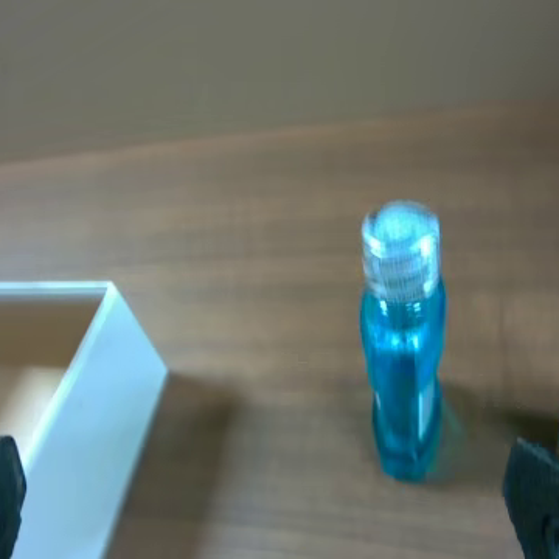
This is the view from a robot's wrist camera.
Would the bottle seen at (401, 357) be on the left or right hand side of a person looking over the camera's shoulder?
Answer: right
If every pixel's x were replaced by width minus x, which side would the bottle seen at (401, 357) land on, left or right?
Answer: left
